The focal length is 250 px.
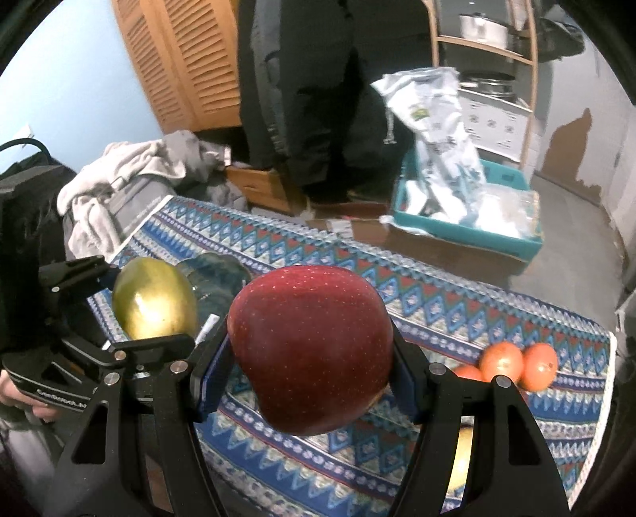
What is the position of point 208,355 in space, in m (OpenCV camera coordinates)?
(-0.036, 0.036, 0.080)

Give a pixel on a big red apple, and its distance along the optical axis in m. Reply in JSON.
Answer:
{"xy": [310, 354], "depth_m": 0.069}

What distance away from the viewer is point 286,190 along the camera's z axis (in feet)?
3.05

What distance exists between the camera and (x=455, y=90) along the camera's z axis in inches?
15.37

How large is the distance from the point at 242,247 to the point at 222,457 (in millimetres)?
367

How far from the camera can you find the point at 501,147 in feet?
1.53

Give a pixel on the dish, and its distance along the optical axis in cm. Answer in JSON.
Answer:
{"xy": [214, 275], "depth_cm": 42.9}

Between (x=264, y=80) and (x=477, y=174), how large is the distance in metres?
0.58

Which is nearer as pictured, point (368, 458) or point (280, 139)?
point (368, 458)

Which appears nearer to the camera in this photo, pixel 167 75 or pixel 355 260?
pixel 355 260

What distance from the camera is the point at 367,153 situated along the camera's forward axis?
581mm

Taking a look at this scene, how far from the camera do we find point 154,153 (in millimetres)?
608

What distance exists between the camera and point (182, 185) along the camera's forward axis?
2.719 feet

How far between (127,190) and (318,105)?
57.4 cm

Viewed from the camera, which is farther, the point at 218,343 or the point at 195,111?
the point at 195,111

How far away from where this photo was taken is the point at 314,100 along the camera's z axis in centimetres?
45.9

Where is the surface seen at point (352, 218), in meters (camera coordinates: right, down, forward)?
(0.149, -0.129, 0.796)

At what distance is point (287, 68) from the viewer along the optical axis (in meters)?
0.42

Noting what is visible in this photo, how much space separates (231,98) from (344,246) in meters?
0.68

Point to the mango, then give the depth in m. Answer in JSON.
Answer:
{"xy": [153, 304], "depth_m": 0.122}
